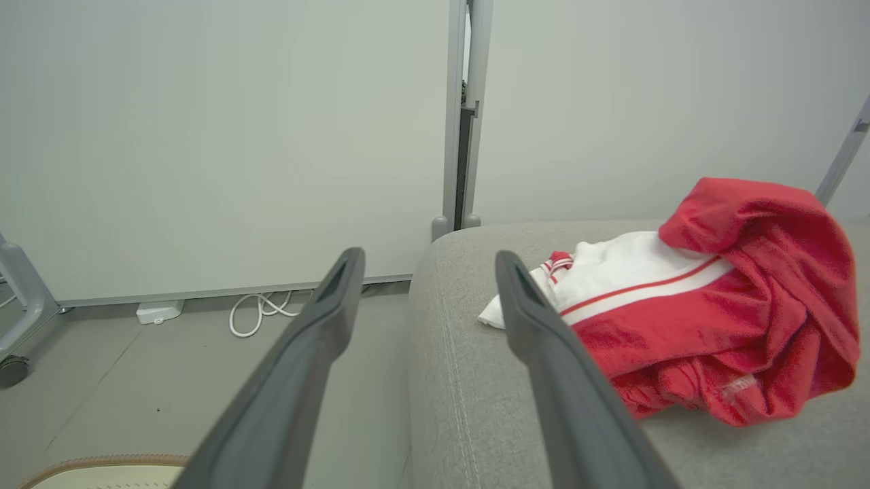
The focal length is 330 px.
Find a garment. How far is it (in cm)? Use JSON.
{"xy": [708, 308], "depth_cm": 21.4}
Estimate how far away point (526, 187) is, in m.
0.796
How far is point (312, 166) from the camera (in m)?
0.695
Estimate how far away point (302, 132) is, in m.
0.657
